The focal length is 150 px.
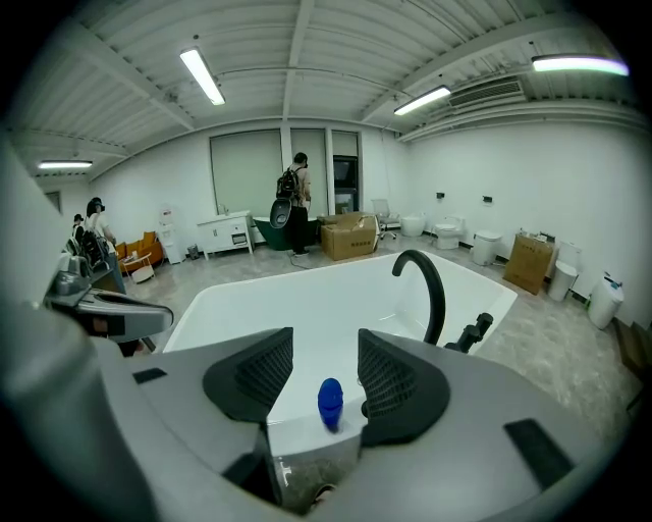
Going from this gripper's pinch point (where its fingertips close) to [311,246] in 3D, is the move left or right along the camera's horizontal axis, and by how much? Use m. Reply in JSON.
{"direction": "left", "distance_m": 0.304}

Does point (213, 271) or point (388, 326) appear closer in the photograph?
point (388, 326)

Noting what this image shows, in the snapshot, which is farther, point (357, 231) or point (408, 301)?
point (357, 231)

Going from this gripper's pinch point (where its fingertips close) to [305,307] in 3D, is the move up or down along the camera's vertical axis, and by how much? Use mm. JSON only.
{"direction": "down", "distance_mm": 225}

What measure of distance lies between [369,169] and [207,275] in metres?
4.03

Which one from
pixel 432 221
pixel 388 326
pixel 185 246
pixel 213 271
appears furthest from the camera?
pixel 432 221

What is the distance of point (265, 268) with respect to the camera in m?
2.22

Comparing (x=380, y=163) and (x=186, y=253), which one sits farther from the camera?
(x=380, y=163)

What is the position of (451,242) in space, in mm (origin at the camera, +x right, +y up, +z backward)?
(2489, 343, -2552)

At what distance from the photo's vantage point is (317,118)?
106.64 inches

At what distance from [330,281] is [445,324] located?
760mm

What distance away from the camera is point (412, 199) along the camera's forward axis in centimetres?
372.8

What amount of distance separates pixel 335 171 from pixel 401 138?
197.1cm

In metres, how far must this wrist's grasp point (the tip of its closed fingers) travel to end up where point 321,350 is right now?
0.92

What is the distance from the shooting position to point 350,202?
150.04 inches

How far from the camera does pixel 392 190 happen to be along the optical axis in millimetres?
3656

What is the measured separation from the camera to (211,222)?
2.42m

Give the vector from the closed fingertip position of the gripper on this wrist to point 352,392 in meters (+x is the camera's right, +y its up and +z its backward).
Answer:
(0.138, -0.604, -0.511)

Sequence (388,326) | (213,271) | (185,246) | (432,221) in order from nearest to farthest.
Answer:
1. (388,326)
2. (213,271)
3. (185,246)
4. (432,221)

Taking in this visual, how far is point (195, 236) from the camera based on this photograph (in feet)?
9.17

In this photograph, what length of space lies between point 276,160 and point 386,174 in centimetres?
268.9

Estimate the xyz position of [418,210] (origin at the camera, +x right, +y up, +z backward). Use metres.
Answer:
(2.431, 1.296, -3.627)

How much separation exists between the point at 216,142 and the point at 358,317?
4.12 meters

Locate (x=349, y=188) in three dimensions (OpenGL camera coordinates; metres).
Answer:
(0.594, 1.806, -3.665)

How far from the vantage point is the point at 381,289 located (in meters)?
0.99

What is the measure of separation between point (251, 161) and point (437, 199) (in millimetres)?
4291

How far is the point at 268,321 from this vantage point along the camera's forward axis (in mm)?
811
